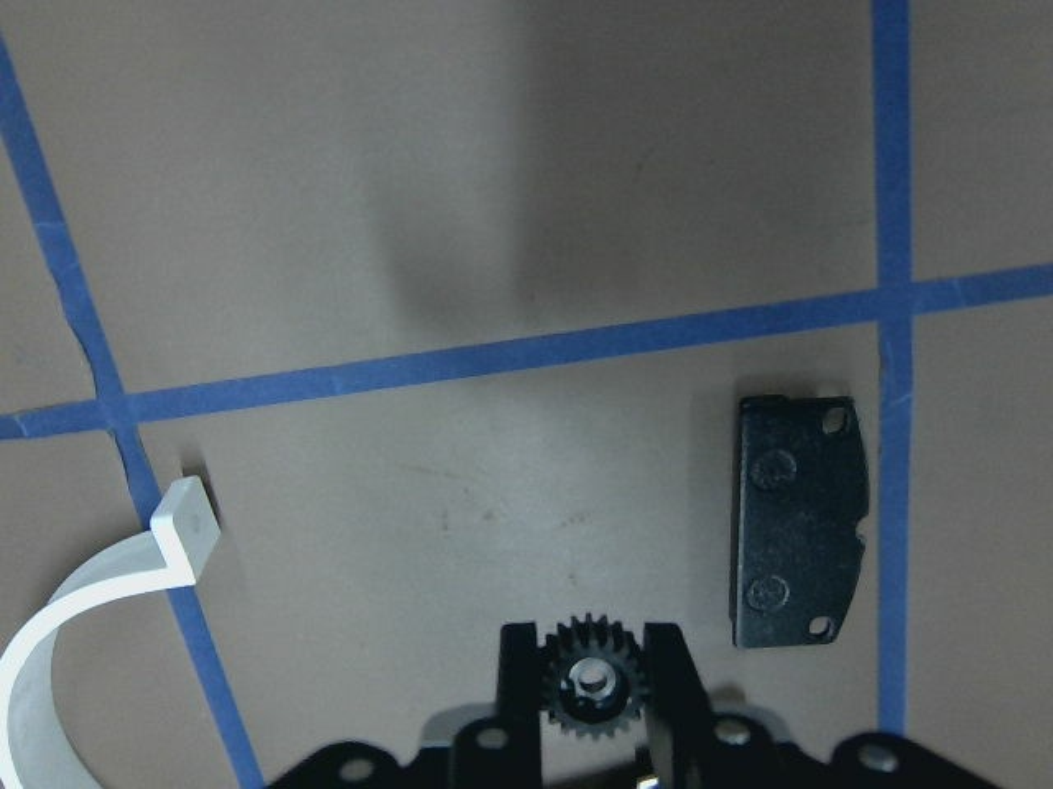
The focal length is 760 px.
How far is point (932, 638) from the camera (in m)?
0.27
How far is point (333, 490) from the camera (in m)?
0.25
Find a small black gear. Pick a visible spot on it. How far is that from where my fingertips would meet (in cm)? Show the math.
Where the fingertips would meet: pixel (590, 671), depth ≈ 16.0 cm
Small black gear: pixel (594, 682), depth ≈ 14.0 cm
Forward = object depth - fingertip depth = 14.0 - 16.0 = -2.0 cm
Right of the fingertips ≈ -0.1 cm
Down from the fingertips ≈ -0.5 cm
Total distance = sqrt(forward^2 + right^2 + down^2) = sqrt((-2.0)^2 + (-0.1)^2 + (-0.5)^2) = 2.1 cm
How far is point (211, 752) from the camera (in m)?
0.29
